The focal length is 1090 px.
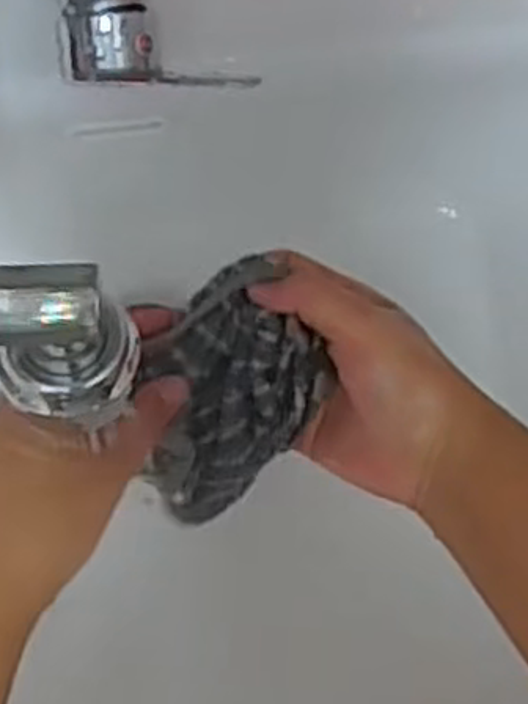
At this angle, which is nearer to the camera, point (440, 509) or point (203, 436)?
point (440, 509)

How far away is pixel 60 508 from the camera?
41.0cm

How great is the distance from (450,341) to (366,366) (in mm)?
208

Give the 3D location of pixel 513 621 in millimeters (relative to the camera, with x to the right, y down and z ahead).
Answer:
(93, 100, 410)

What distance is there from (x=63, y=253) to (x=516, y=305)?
24.8 cm

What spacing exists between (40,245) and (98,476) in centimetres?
18.6

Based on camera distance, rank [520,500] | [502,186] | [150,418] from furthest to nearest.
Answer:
1. [502,186]
2. [150,418]
3. [520,500]

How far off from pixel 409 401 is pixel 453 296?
210 mm

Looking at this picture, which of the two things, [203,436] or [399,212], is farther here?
[399,212]

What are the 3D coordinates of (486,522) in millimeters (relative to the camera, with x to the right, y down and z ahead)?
(83, 64, 411)

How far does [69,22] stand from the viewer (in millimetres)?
457

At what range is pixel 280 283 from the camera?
440mm

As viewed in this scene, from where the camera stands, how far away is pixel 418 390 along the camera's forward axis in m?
0.42

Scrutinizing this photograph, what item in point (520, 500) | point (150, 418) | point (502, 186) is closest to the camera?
point (520, 500)

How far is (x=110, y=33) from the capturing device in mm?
456

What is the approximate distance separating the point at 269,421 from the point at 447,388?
0.253 feet

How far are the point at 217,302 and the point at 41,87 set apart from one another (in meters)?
0.15

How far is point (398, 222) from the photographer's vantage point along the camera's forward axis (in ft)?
2.07

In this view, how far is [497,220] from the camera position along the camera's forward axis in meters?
0.60

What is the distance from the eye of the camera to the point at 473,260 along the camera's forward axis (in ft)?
2.01

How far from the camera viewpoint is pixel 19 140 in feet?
1.72

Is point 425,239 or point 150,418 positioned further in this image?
point 425,239

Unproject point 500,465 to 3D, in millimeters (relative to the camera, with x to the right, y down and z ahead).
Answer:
(89, 43, 412)
